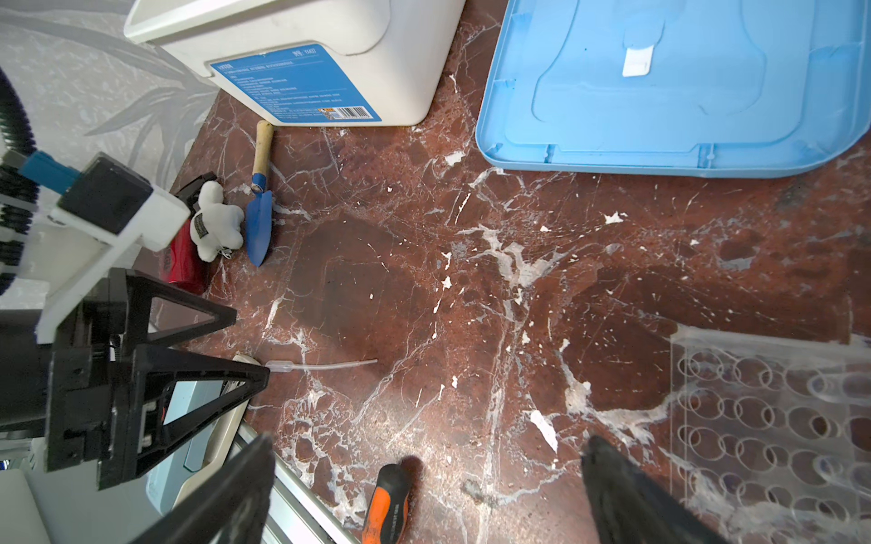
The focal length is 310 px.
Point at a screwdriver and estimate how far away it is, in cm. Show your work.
Pixel: (388, 505)
Opposite edges: (370, 502), (407, 510)
Apparent size = √((407 − 370)² + (510 − 502)²) = 38 px
Real size ≈ 2.9 cm
Depth = focal length × real size / apparent size = 310 × 2.9 / 38 = 23.7 cm
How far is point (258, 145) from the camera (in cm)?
44.3
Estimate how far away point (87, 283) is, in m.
0.159
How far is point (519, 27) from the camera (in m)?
0.313
